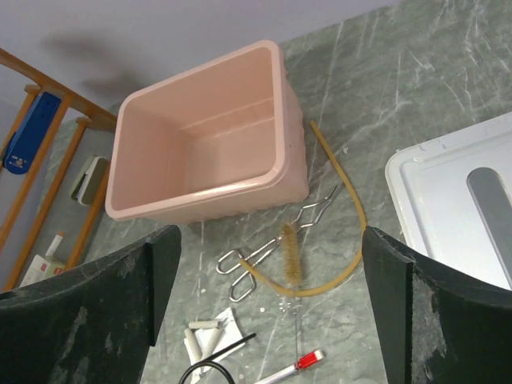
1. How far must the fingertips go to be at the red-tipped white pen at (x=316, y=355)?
Something like 35.3 centimetres.
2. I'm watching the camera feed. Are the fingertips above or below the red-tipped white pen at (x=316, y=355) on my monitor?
In the frame, the fingertips are above the red-tipped white pen at (x=316, y=355).
